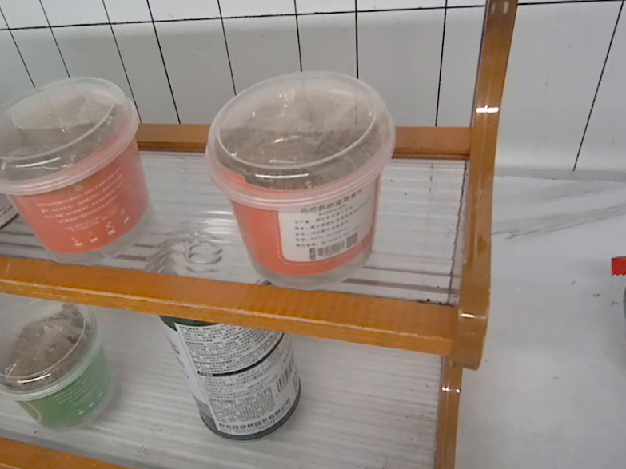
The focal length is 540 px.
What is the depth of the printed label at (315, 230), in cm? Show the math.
Physical size ≈ 4.2 cm
Edge pixels: (281, 241), (374, 212)
Size in pixels = √((374 - 281)² + (241 - 212)²) = 97 px
Depth = focal length × physical size / size in pixels = 540 × 4.2 / 97 = 23.4 cm
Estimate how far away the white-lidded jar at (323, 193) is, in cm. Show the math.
Physical size ≈ 9.1 cm
Edge pixels: (269, 79), (358, 267)
Size in pixels = √((358 - 269)² + (267 - 79)²) = 208 px
Depth = focal length × physical size / size in pixels = 540 × 9.1 / 208 = 23.6 cm
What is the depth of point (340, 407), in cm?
38.5
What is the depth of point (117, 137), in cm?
25.5
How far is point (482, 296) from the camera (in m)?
0.215
